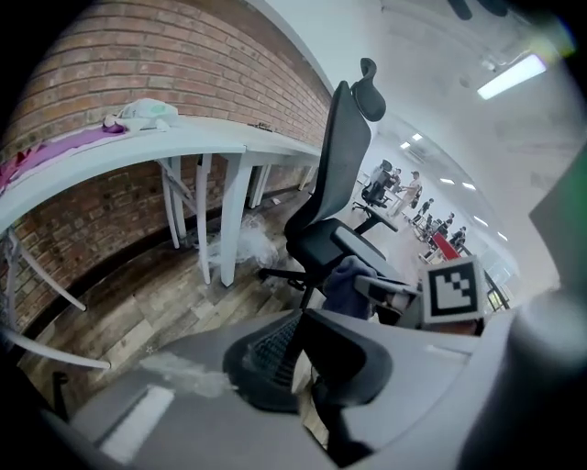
Give me the range from the camera to the cloth located at column 354, row 285. Give it in cm. Leave out the unit. 23.4
Give me the range from the camera to the chair located at column 339, row 174. Give it in cm. Leave out the unit. 49.1
Give me the range from the camera to the spot at pixel column 294, row 264. Give it in cm. Leave out the unit. 109.5
